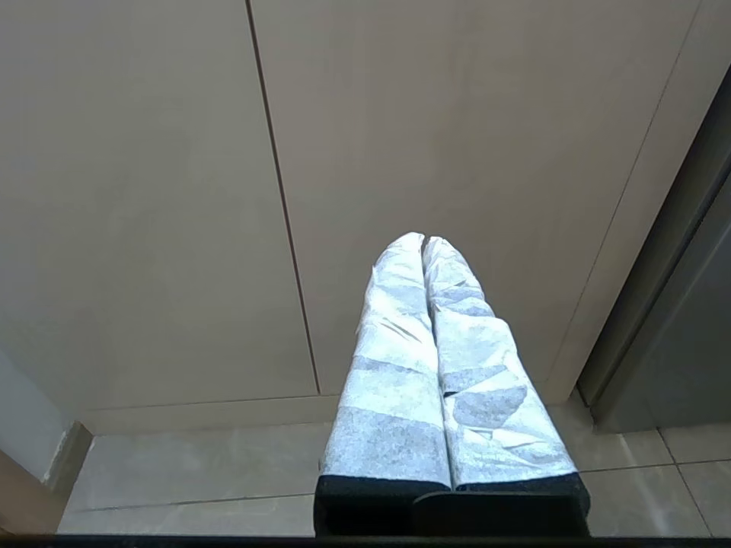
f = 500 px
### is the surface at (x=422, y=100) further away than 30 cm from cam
yes

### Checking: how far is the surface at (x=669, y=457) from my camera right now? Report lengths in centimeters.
It's roughly 97.8 cm from the lens.

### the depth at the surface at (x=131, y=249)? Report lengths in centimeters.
Looks like 71.3 cm.

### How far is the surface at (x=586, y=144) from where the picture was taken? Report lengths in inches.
Looks like 24.2 in.

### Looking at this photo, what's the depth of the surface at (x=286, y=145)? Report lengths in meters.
Approximately 0.605 m.

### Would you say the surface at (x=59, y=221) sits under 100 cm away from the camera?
yes

